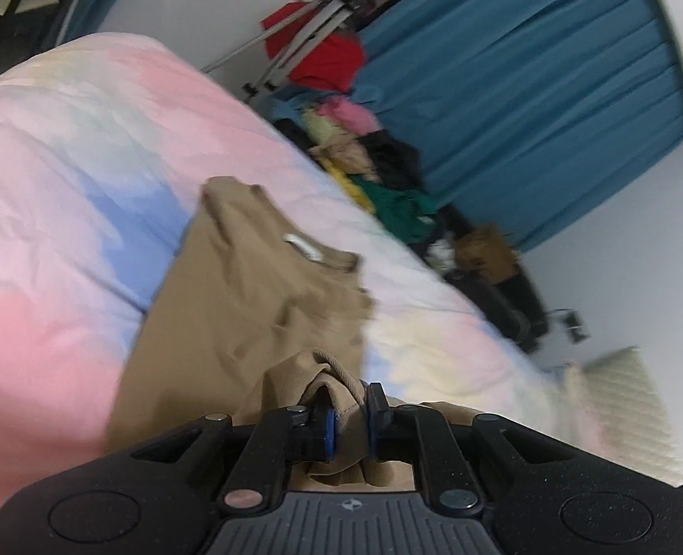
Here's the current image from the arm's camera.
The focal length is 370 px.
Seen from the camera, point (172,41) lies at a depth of 1288 millimeters.
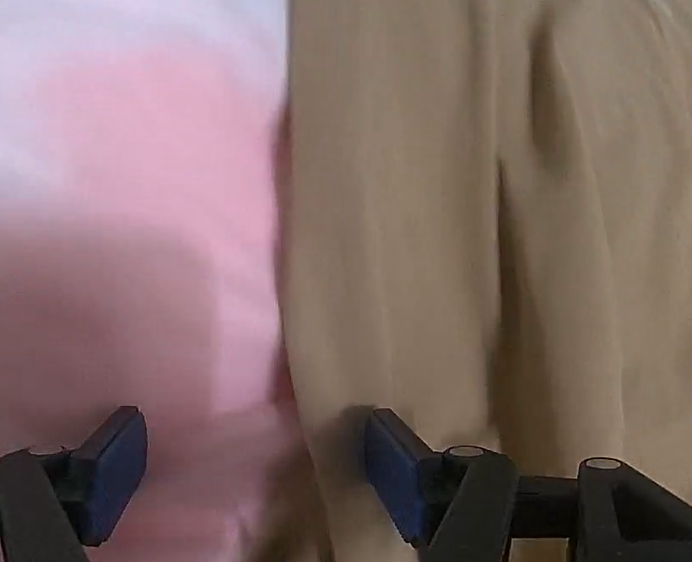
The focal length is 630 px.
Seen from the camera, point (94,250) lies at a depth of 168 millimeters.
